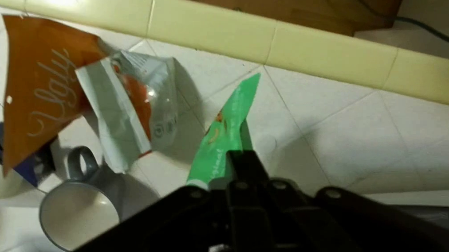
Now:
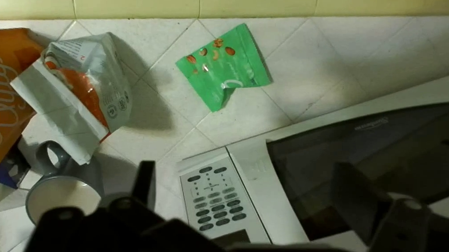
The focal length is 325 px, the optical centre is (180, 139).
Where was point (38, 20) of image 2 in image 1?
[111, 31]
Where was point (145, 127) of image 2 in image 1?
[181, 160]
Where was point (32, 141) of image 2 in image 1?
[66, 144]
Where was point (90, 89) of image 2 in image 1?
[146, 101]
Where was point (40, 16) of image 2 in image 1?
[113, 27]
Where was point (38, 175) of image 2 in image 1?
[60, 180]
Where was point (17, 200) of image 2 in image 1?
[31, 200]
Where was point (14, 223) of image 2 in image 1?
[19, 224]
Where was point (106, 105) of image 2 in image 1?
[155, 122]
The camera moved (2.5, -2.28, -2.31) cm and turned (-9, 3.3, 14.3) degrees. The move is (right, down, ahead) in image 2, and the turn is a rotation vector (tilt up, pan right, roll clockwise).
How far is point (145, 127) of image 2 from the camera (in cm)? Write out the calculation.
Match in image 1: (181, 160)
Lens distortion: small
Corrected for the turn = (181, 160) rotated by (9, -3.3, -14.3) degrees = (161, 111)
Disparity in x = 161 - 145 = 16 px
Pixels from centre = 161 - 180 = -19 px
Depth = (focal length × move right - pixels from centre × move ahead) / disparity = (325 × 2.5 - (-19) × (-2.31)) / 16 = (812.5 - 43.89) / 16 = 768.61 / 16 = 48.0 cm
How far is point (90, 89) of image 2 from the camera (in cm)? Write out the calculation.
Match in image 1: (146, 101)
Lens distortion: small
Corrected for the turn = (146, 101) rotated by (9, -3.3, -14.3) degrees = (111, 60)
Disparity in y = 60 - 89 = -29 px
Pixels from centre = 60 - 139 = -79 px
Depth = (focal length × move down - pixels from centre × move ahead) / disparity = (325 × (-2.28) - (-79) × (-2.31)) / (-29) = (-741 - 182.49) / (-29) = -923.49 / (-29) = 31.8 cm
